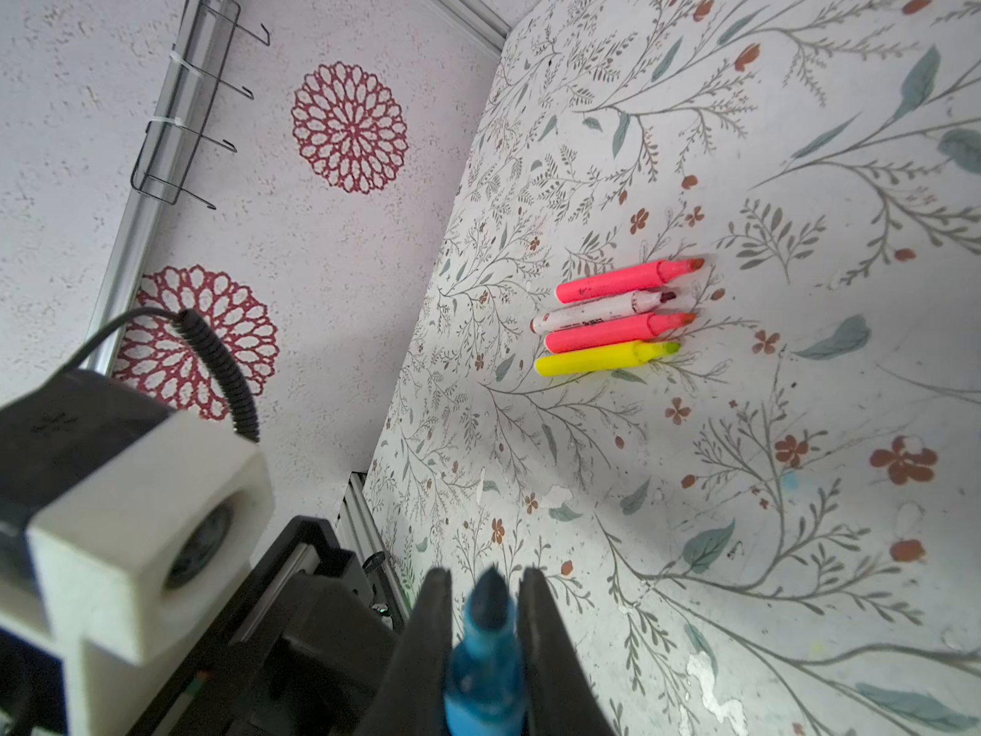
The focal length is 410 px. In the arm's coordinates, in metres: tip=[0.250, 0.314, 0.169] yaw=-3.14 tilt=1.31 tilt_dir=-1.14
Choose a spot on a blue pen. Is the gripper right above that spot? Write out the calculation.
Blue pen: pixel (484, 678)
Where the gripper would land: (482, 592)
Gap right in the picture ≈ 0.024 m
Gap up in the picture ≈ -0.014 m
Picture right, in the arm's axes = (cos(yaw), sin(yaw)) = (cos(-3.14), sin(-3.14)) = (-1.000, -0.002)
Picture up, in the arm's axes = (-sin(yaw), cos(yaw)) = (0.002, -1.000)
Move = gap right · picture right + gap up · picture up = 0.024 · (-1.000, -0.002) + (-0.014) · (0.002, -1.000) = (-0.024, 0.014) m
Target = tip + move = (0.250, 0.314) + (-0.024, 0.014) = (0.226, 0.328) m
Distance to move = √((-0.024)² + 0.014²) = 0.028 m
Lined up (within 0.02 m)? 0.028 ≥ 0.02, so no
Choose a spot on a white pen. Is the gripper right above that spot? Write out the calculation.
White pen: pixel (635, 302)
Where the gripper would land: (482, 592)
Gap right in the picture ≈ -0.023 m (measured in the arm's xy plane; from this camera angle, the point appears right of the landing spot)
Gap up in the picture ≈ 0.163 m
Picture right, in the arm's axes = (cos(yaw), sin(yaw)) = (cos(-3.14), sin(-3.14)) = (-1.000, -0.002)
Picture up, in the arm's axes = (-sin(yaw), cos(yaw)) = (0.002, -1.000)
Move = gap right · picture right + gap up · picture up = -0.023 · (-1.000, -0.002) + 0.163 · (0.002, -1.000) = (0.023, -0.163) m
Target = tip + move = (0.250, 0.314) + (0.023, -0.163) = (0.273, 0.151) m
Distance to move = √(0.023² + (-0.163)²) = 0.165 m
Lined up (within 0.02 m)? 0.165 ≥ 0.02, so no
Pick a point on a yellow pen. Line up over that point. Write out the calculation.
Yellow pen: pixel (631, 354)
Where the gripper would land: (482, 592)
Gap right in the picture ≈ -0.036 m (measured in the arm's xy plane; from this camera angle, the point appears right of the landing spot)
Gap up in the picture ≈ 0.134 m
Picture right, in the arm's axes = (cos(yaw), sin(yaw)) = (cos(-3.14), sin(-3.14)) = (-1.000, -0.002)
Picture up, in the arm's axes = (-sin(yaw), cos(yaw)) = (0.002, -1.000)
Move = gap right · picture right + gap up · picture up = -0.036 · (-1.000, -0.002) + 0.134 · (0.002, -1.000) = (0.036, -0.134) m
Target = tip + move = (0.250, 0.314) + (0.036, -0.134) = (0.286, 0.180) m
Distance to move = √(0.036² + (-0.134)²) = 0.139 m
Lined up before the move (within 0.02 m)? 0.139 ≥ 0.02, so no
